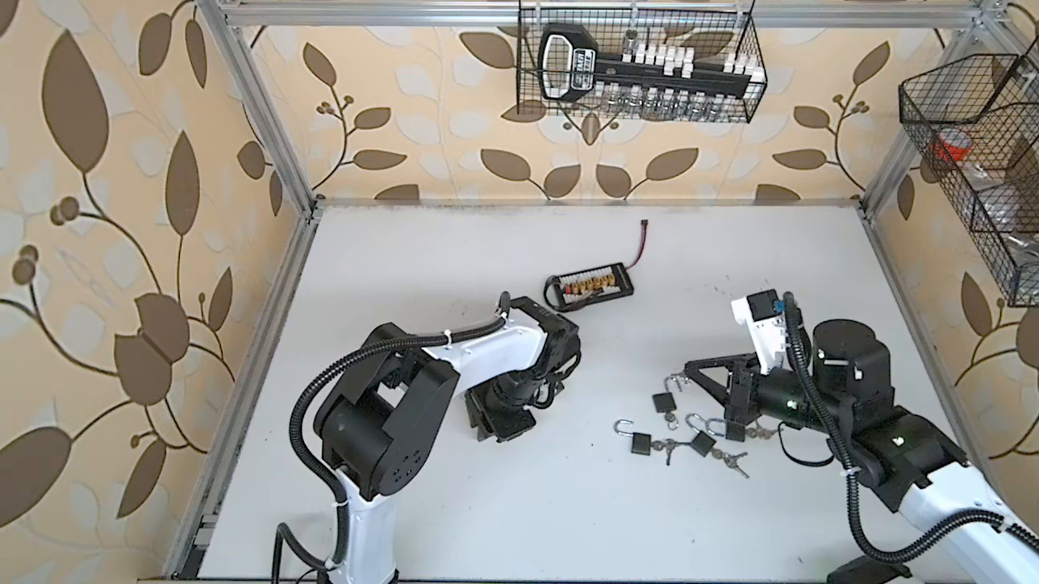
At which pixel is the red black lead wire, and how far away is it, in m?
(644, 223), 1.189 m
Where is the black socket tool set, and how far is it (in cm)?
(639, 81), 87.5 cm
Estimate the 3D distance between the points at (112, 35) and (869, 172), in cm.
127.4
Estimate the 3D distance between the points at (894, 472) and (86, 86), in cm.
97.0
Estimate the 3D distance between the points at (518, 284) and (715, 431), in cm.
42.3
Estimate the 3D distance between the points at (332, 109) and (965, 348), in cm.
118.2
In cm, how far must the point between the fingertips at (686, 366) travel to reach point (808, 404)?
15.4
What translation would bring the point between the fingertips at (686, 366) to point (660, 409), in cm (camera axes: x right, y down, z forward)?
0.1, 10.0, 19.0
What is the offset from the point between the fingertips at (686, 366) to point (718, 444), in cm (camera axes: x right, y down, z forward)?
8.3, 14.6, 15.6
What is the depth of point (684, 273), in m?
1.11
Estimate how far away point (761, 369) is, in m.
0.67
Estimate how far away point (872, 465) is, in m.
0.55
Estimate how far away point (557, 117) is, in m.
1.12
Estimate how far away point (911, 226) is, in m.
1.16
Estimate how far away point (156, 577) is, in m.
0.84
